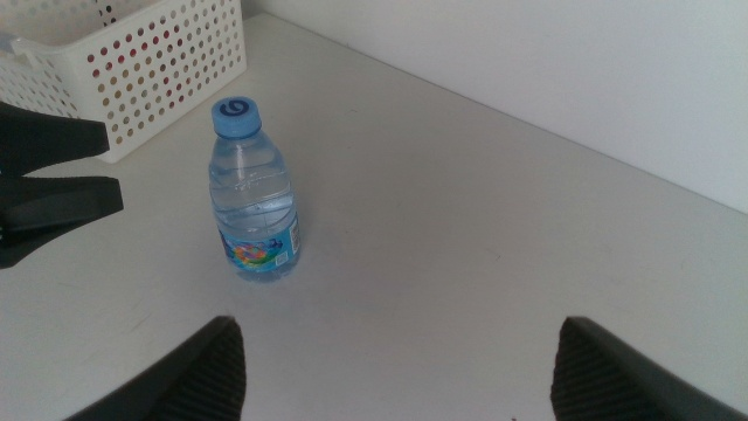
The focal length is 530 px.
**Question:** In the real world, how wide is the bottle at (253, 200)? I need it in mm. Answer in JSON.
**Answer:** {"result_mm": 60}

**Question:** what depth is the bottle at (253, 200) at
I need it in mm. Answer in JSON.
**Answer:** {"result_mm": 389}

**Question:** How far off is the dustbin at (139, 59) from whoever took this picture? I need it in mm. Answer in JSON.
**Answer:** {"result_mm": 544}

